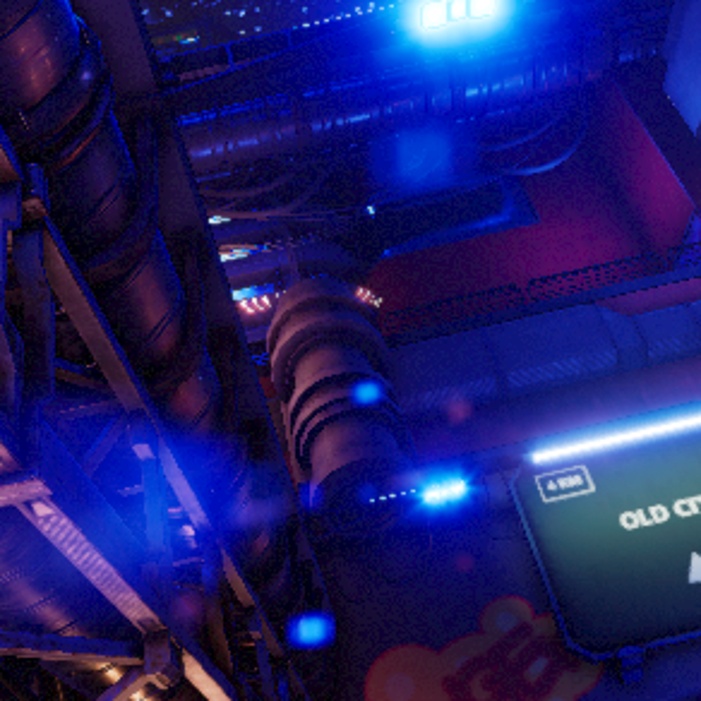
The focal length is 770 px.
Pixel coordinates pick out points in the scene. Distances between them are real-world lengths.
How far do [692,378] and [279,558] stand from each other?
18.8m

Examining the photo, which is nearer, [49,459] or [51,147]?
[49,459]

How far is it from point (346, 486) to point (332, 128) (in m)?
28.0

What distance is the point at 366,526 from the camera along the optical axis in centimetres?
1825

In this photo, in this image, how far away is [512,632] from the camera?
60.8ft

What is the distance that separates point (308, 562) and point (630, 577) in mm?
8786

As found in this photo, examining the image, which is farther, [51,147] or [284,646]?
[284,646]

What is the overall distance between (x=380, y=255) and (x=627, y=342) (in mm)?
19333

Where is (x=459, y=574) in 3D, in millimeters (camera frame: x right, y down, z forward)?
(2914, 6025, 19674)

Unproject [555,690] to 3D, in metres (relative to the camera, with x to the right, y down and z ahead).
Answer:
(5.02, 8.28, 17.52)

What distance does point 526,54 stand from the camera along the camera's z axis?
4214cm

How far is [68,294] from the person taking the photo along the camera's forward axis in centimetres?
591

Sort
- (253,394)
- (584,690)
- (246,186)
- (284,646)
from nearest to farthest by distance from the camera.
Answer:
(253,394) → (284,646) → (584,690) → (246,186)

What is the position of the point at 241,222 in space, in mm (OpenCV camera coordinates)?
(-5971, -6563, 44026)

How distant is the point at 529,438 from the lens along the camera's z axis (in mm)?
24598

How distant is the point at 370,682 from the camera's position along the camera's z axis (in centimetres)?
1802

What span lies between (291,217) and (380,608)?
28.2m

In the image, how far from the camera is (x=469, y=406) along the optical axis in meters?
25.6

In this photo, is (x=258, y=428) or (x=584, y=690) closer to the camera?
(x=258, y=428)

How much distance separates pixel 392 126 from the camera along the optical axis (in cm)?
4266

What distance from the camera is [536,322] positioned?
26866 mm

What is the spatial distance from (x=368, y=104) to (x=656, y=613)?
30639mm

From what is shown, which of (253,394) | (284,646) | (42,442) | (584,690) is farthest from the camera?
(584,690)
